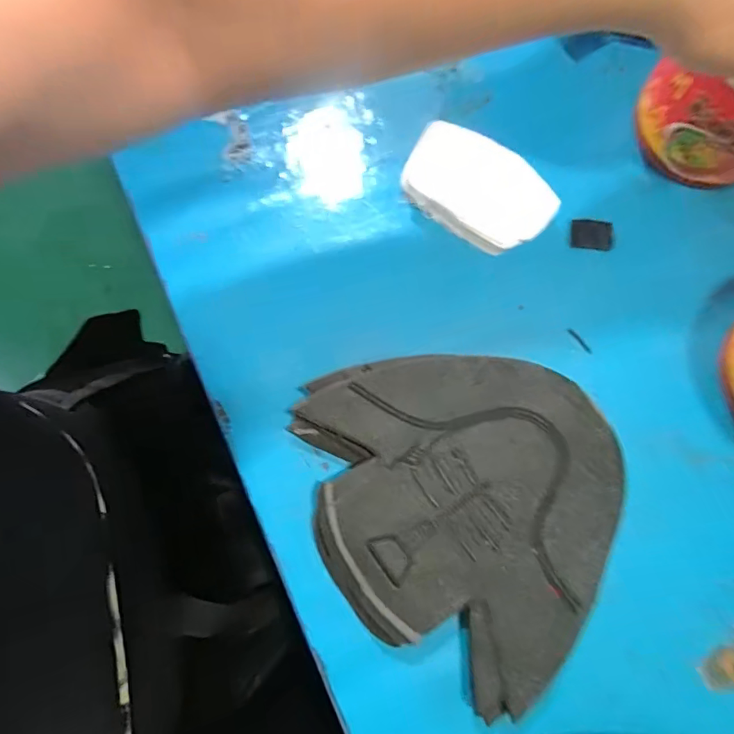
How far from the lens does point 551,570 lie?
0.838ft

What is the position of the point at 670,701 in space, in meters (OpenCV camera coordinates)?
(0.171, 0.189, 0.263)

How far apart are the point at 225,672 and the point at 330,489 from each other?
170 millimetres

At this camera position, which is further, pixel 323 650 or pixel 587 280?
pixel 587 280

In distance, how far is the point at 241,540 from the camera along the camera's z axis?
354mm

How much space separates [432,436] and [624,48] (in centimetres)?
31.8

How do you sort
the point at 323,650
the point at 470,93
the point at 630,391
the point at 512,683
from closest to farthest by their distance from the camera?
the point at 512,683 → the point at 323,650 → the point at 630,391 → the point at 470,93

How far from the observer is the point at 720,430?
29.6 centimetres

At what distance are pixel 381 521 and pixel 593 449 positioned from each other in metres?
0.131

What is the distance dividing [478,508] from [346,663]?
0.118 m

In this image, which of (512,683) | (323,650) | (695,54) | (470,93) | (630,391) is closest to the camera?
(695,54)

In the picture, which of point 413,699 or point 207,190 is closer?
point 413,699

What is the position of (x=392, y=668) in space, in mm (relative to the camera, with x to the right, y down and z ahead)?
(15, 175, 269)

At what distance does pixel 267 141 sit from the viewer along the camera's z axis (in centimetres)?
33.0

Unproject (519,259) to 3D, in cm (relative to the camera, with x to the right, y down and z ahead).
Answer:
(10.4, -7.3, 31.6)

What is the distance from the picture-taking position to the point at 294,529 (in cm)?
28.4

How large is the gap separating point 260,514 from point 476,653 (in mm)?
144

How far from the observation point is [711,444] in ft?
0.965

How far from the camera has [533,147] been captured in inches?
13.06

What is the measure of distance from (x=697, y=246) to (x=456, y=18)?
0.234 meters

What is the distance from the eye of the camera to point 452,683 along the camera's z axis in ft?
0.878

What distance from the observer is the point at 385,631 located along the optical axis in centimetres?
25.8

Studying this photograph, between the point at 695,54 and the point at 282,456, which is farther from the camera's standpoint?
the point at 282,456
